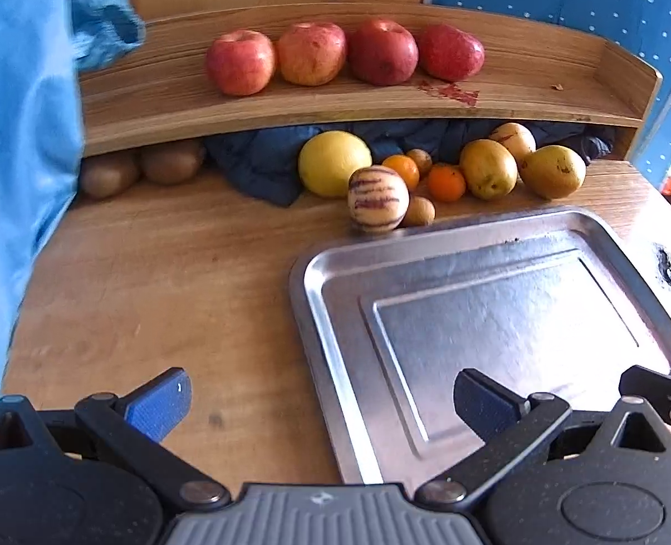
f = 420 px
Is the dark blue cloth at <264, 165> or is the striped melon at <378, 199> the farther one from the camera? Tell me briefly.

The farther one is the dark blue cloth.

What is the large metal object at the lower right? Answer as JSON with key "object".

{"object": "tray"}

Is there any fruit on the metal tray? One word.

No

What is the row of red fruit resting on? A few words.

on the wooden shelf

In terms of distance to the camera, which is greater: the wooden shelf at <514, 87> or the steel tray at <486, 320>? Tell me briefly.

I think the wooden shelf.

